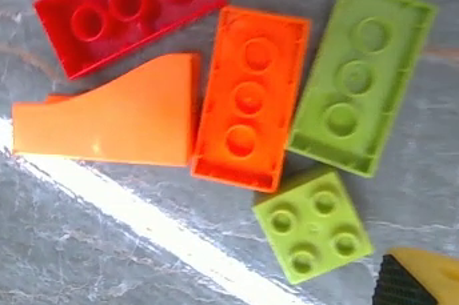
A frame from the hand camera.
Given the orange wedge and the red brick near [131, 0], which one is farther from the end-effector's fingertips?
The red brick
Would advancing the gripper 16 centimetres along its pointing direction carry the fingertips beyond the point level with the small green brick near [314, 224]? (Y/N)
Y
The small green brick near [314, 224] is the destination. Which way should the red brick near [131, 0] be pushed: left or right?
Right
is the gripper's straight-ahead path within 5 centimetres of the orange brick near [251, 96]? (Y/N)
Y
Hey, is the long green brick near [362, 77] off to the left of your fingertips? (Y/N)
N
